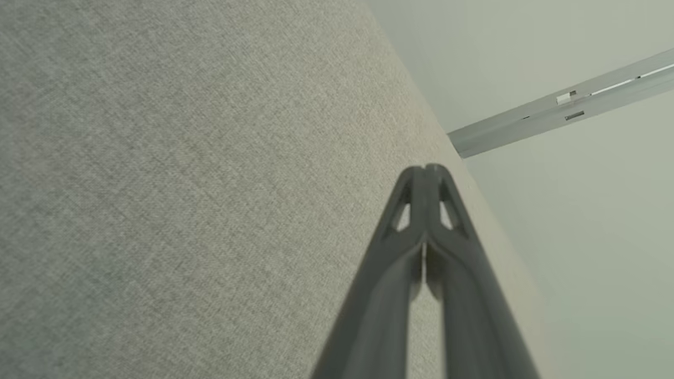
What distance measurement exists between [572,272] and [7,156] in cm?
100.5

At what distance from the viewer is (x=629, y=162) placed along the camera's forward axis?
67.2 cm

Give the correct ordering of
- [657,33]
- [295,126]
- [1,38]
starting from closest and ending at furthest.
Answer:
[1,38]
[295,126]
[657,33]

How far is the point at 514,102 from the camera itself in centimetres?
70.1

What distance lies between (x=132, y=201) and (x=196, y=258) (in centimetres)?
3.3

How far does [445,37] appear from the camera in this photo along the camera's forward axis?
2.189ft

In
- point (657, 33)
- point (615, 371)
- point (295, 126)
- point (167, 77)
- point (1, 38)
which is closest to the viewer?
point (1, 38)

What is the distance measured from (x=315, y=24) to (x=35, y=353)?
0.235 m

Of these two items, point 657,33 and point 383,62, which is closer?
point 383,62

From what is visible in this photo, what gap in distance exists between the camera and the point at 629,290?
32.96 inches

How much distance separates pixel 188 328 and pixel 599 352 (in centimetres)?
114.7

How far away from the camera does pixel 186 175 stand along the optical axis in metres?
0.181

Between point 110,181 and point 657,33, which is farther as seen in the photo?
point 657,33

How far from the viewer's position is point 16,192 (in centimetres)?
14.0

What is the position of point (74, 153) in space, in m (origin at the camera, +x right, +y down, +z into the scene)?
(-0.089, -0.013, 0.154)

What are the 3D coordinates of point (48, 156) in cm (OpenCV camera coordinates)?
(-9.3, -1.1, 14.8)

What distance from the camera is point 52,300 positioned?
5.56 inches

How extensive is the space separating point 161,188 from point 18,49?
0.065 meters

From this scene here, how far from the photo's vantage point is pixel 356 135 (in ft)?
0.936

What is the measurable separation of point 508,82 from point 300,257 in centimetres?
61.0

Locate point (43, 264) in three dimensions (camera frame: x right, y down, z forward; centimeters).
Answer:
(-8.9, 2.3, 14.1)

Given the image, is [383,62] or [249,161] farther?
[383,62]

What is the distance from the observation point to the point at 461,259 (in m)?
0.071
